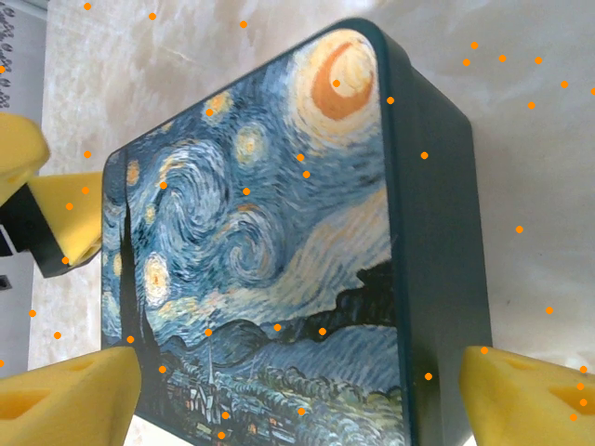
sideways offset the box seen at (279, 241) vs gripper Left 0.6 centimeters
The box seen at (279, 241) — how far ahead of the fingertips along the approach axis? 2.6 centimeters
